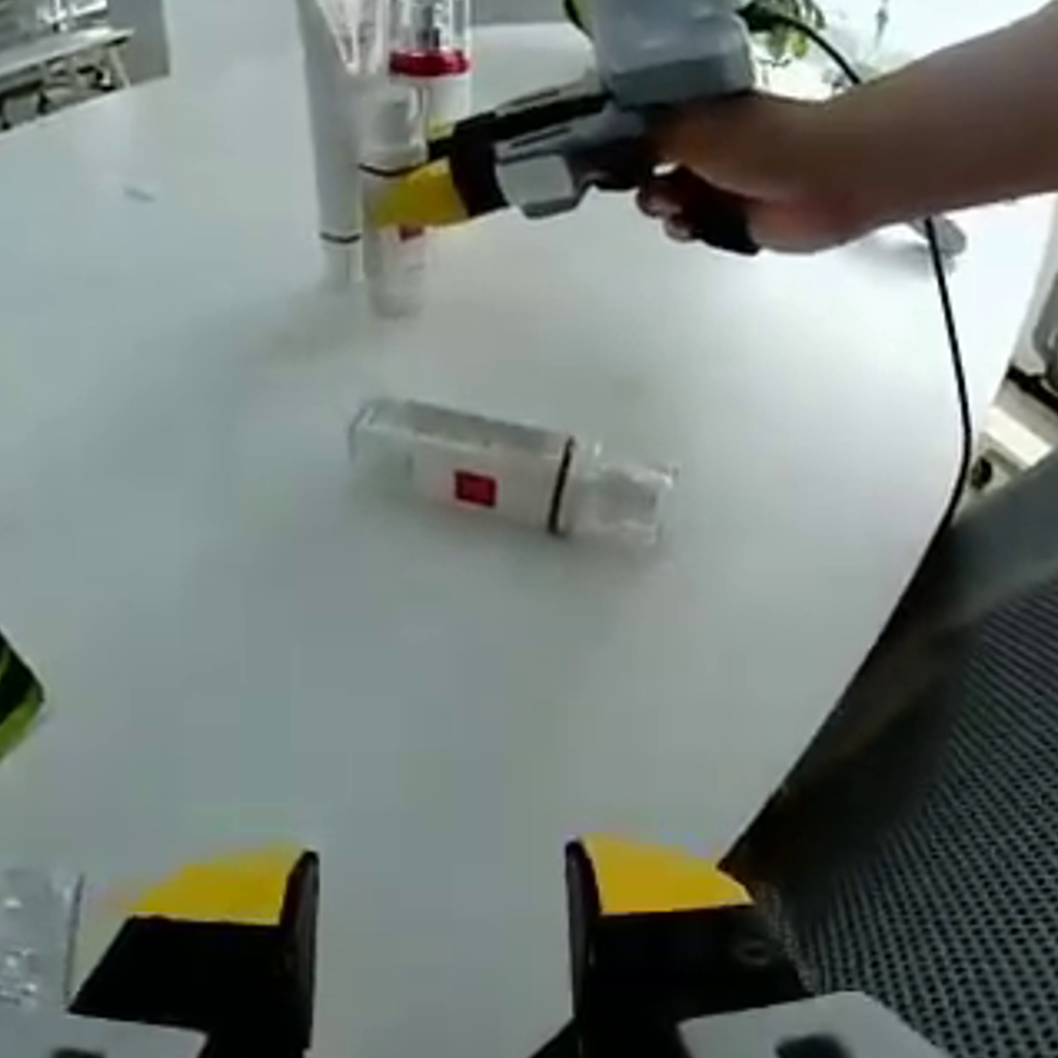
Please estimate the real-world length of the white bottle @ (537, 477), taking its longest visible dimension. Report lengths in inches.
close to 4.6 in
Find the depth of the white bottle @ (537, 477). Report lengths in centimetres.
The white bottle @ (537, 477) sits about 24.8 cm away.
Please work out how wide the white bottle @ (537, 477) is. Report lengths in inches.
Probably around 1.3 in.
